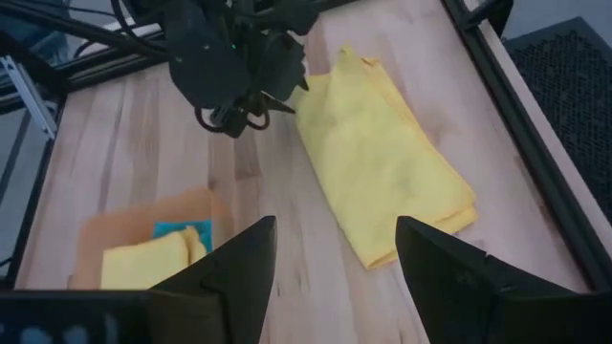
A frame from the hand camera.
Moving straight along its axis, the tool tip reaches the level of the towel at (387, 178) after 26.6 centimetres.
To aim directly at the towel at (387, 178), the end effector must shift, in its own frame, down.
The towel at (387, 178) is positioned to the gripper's right.
